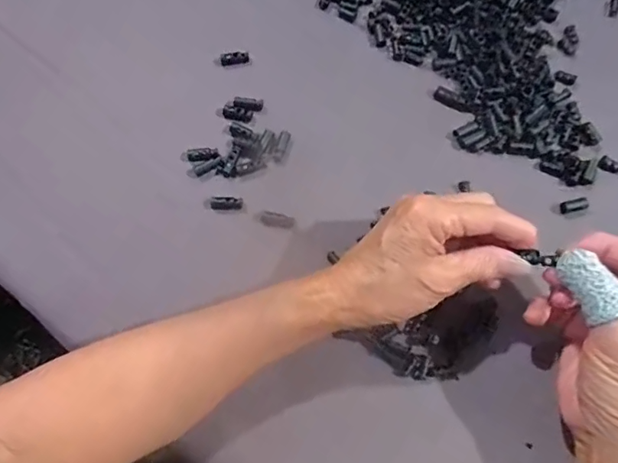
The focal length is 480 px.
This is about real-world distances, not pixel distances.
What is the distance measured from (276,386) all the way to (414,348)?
100 mm

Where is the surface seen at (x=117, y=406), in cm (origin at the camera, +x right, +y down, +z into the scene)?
(-11.3, 10.3, 27.4)

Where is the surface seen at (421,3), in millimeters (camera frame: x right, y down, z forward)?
(98, -200, 425)

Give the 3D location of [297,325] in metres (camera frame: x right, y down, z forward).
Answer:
(-0.007, 0.057, 0.286)

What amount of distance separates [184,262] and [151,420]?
1.023 ft

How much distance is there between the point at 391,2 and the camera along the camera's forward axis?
1.418 ft

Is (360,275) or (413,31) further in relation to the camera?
(413,31)

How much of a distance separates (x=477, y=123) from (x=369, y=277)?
0.190 m

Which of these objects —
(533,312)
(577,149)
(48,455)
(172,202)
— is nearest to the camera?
(48,455)

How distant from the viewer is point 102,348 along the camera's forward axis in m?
0.296

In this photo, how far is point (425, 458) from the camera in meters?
0.327

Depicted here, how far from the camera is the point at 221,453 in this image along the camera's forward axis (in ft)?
1.033

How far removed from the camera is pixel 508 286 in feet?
1.142

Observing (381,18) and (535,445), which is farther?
(381,18)

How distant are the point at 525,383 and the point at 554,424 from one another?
0.097 feet

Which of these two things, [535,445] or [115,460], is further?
[535,445]

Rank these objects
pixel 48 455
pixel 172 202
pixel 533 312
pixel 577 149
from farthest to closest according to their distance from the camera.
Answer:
pixel 172 202
pixel 577 149
pixel 533 312
pixel 48 455

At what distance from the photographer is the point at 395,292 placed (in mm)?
281

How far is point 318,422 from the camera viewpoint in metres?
0.332

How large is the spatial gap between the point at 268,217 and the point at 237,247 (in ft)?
0.867

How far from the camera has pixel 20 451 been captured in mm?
248

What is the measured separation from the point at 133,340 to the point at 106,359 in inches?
0.76

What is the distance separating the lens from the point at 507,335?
34.3 centimetres
